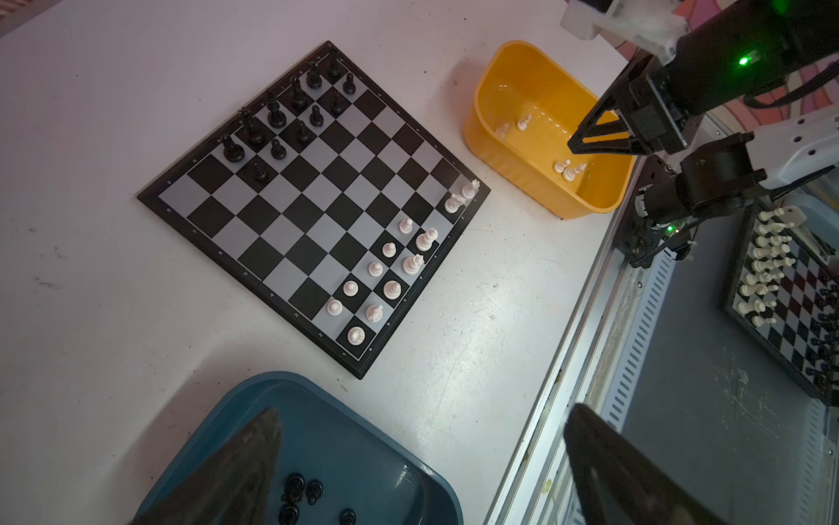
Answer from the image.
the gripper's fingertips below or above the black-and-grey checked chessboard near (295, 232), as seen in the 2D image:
below
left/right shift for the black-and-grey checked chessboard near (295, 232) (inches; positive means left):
5
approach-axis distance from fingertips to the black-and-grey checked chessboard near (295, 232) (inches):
10
